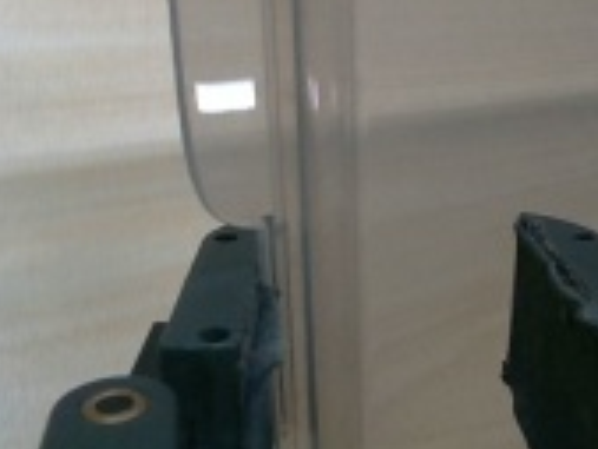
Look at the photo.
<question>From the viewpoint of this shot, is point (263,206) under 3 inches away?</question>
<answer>no</answer>
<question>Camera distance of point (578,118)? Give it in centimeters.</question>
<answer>23.2</answer>
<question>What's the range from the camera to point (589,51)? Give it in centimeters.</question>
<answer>24.7</answer>
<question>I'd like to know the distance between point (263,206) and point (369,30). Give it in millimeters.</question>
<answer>67</answer>
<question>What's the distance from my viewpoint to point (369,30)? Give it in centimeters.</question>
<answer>20.8</answer>
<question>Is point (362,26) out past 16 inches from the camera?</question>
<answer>no</answer>
